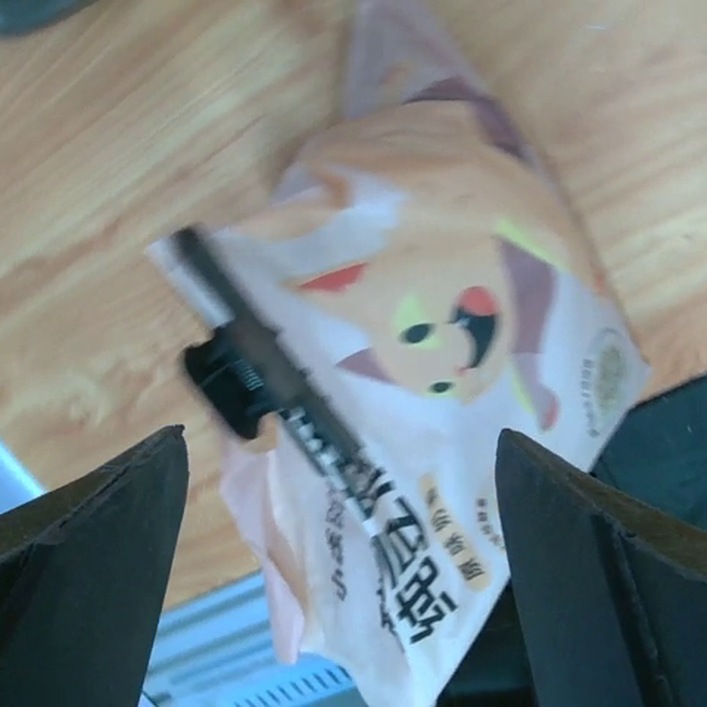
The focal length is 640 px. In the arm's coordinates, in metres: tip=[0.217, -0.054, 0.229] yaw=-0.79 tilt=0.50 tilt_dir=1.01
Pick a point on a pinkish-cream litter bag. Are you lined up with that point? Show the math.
Pinkish-cream litter bag: pixel (414, 265)
Going straight down, the gripper lands at: (374, 299)
Error right in the image: about 0.014 m
Error up in the image: about 0.013 m
Image right, in the arm's axes = (cos(yaw), sin(yaw)) = (cos(-0.79), sin(-0.79)) = (0.704, -0.710)
Image up, in the arm's axes = (-sin(yaw), cos(yaw)) = (0.710, 0.704)
Move = error right * image right + error up * image up = 0.014 * (0.704, -0.710) + 0.013 * (0.710, 0.704) = (0.019, -0.001) m
Goal = tip + move = (0.217, -0.054) + (0.019, -0.001) = (0.236, -0.055) m
Length of the move = sqrt(0.019^2 + (-0.001)^2) = 0.019 m
Lined up (within 0.02 m)? 0.019 < 0.02, so yes
